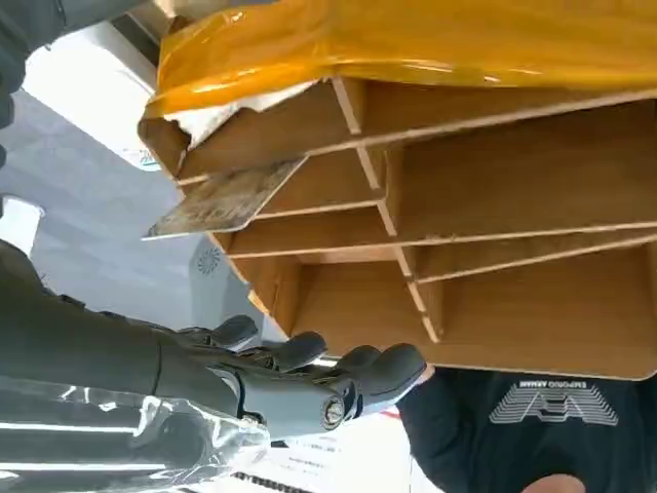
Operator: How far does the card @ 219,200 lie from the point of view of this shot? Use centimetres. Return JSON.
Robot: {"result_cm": 18}
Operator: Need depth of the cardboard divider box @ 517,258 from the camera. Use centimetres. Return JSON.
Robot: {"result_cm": 18}
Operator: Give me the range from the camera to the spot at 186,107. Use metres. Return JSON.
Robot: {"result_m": 0.19}
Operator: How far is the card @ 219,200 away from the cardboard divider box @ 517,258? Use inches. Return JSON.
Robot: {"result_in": 5}
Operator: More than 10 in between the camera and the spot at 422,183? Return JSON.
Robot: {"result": false}
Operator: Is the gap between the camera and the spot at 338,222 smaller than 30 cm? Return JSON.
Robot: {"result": true}
